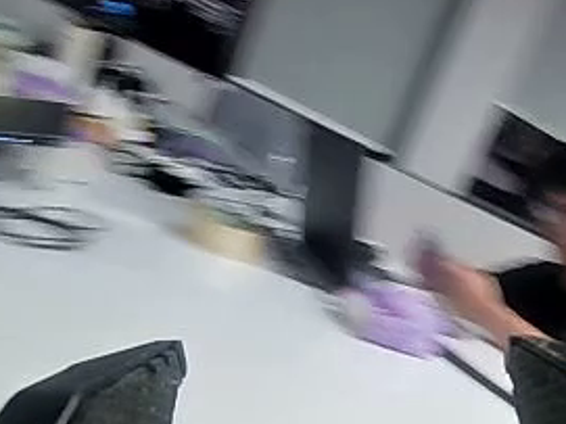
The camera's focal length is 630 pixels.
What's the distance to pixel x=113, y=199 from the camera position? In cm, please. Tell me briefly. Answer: Somewhere near 93.2cm.
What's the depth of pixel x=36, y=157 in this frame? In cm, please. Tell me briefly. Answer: Maybe 87.8cm.
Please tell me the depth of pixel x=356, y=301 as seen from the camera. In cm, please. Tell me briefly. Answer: That's 81.1cm.
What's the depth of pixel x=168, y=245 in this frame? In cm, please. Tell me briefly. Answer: Roughly 83.0cm from the viewpoint.
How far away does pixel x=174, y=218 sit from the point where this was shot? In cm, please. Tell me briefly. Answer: Estimated at 99.6cm.
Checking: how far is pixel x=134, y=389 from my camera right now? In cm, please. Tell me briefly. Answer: 8.3cm from the camera.
